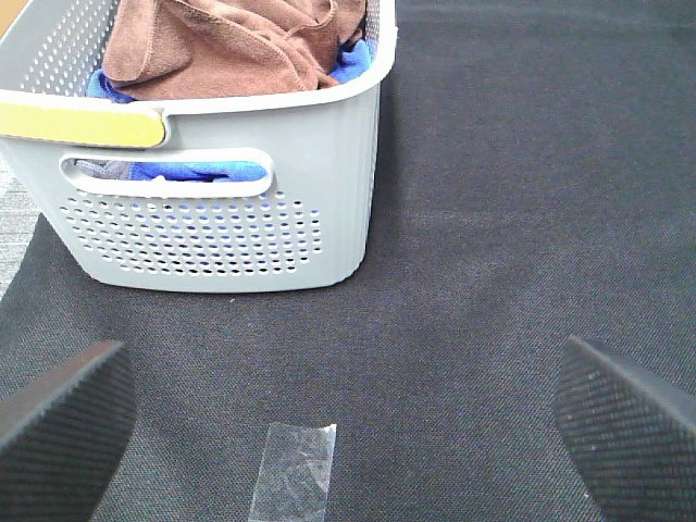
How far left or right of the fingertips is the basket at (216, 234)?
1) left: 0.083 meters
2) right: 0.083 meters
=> 1) left: 0.083 meters
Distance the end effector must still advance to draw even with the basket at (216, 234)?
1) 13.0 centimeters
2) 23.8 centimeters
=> 2) 23.8 centimeters
